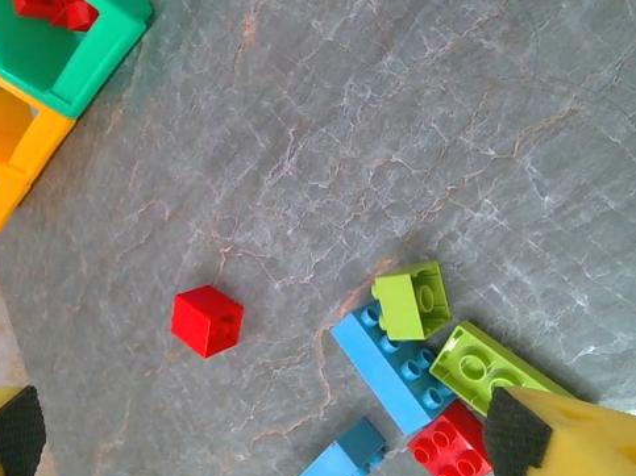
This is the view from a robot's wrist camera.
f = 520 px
Is the statement 'the blue lego at (x=391, y=366) is to the right of the gripper, as the camera sees it' false or true?
True
Starting at the middle of the photo, does the path to the red lego at (x=447, y=447) head away from or towards the right border?
Towards
